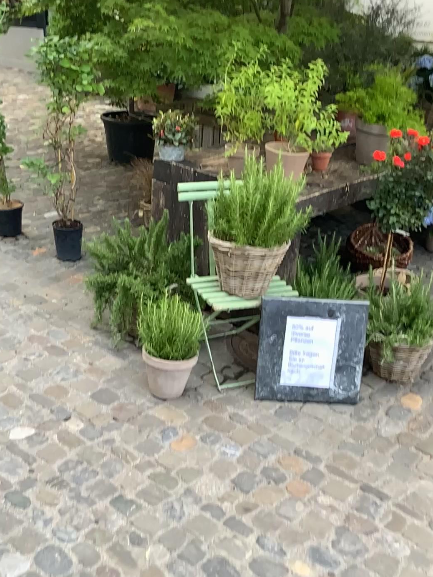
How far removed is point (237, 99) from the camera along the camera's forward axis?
3157 mm

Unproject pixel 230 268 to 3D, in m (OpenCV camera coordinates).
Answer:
(0.06, -0.09, 2.83)

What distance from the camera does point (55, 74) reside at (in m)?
3.84

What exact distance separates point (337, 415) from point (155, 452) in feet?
2.63

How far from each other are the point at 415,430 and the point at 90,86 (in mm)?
2627

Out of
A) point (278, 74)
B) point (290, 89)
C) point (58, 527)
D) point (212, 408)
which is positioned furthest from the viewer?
point (278, 74)

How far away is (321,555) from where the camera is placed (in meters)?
2.00

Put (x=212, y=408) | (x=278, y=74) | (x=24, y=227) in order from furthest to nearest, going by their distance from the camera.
(x=24, y=227)
(x=278, y=74)
(x=212, y=408)

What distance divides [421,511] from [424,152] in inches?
63.4

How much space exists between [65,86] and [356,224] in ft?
6.34

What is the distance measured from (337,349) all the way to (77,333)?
1.22 meters

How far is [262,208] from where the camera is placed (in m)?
2.69

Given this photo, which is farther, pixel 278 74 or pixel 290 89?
pixel 278 74

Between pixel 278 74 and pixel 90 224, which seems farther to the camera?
pixel 90 224

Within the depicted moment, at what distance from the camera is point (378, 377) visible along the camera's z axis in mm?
3010

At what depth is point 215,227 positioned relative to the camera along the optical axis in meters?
2.75

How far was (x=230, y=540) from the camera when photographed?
2.03 m

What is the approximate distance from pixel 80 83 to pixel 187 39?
0.67 m

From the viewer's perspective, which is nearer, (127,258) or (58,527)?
(58,527)

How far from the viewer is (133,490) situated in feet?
7.26

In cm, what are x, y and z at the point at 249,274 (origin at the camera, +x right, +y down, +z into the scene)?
(14, -6, 278)

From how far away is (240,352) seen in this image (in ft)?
10.1

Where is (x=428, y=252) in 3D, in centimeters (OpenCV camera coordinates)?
(139, -24, 432)
